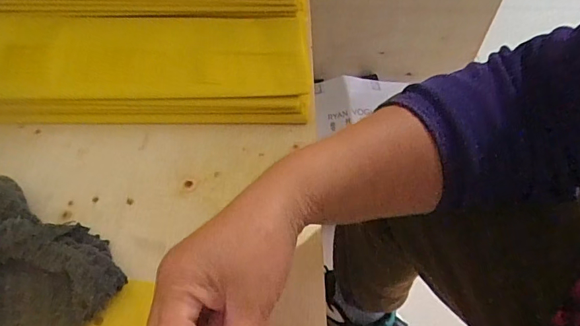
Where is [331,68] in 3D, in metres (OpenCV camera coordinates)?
(0.080, -0.188, 0.851)

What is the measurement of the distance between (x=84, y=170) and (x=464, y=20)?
2.379 ft

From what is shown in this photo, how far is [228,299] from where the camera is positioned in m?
0.23

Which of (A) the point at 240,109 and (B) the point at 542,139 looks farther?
(A) the point at 240,109

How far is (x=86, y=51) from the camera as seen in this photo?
1.420ft

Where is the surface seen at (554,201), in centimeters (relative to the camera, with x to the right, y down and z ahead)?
(19.8, 2.8, 34.1)

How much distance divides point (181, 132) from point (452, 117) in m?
0.24

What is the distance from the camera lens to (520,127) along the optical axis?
12.57 inches

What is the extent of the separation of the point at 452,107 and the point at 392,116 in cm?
5.1

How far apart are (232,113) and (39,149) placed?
0.606 ft

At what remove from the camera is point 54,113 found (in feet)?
1.33

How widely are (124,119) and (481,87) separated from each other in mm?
315

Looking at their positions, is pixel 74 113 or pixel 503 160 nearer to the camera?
pixel 503 160

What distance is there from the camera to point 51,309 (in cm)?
30.9

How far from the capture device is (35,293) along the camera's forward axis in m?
0.31

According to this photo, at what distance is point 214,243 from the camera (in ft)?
0.76

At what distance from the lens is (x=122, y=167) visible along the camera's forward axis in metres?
0.38

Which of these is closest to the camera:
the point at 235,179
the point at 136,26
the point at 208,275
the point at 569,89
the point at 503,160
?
the point at 208,275

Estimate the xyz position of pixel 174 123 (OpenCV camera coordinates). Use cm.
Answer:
(-11.6, -4.0, 41.9)

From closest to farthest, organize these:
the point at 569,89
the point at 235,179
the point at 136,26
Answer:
the point at 569,89 < the point at 235,179 < the point at 136,26

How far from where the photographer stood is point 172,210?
0.37 metres

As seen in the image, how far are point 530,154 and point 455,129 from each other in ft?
0.20

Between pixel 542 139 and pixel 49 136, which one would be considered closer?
pixel 542 139
